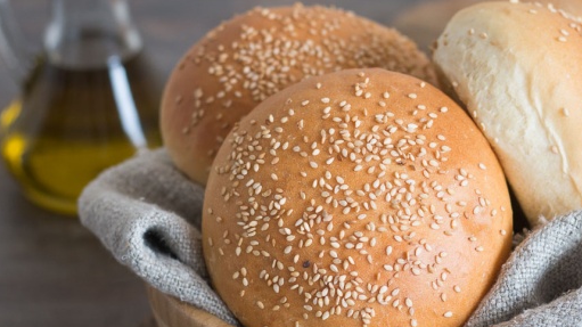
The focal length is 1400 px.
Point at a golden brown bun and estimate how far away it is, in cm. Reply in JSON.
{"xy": [357, 217], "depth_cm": 47.6}
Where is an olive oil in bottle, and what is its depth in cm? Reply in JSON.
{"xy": [76, 127], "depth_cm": 65.7}
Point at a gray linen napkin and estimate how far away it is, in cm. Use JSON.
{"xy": [521, 316], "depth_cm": 46.4}
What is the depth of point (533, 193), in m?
0.504
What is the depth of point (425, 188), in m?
0.479
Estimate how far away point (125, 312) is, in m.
0.619
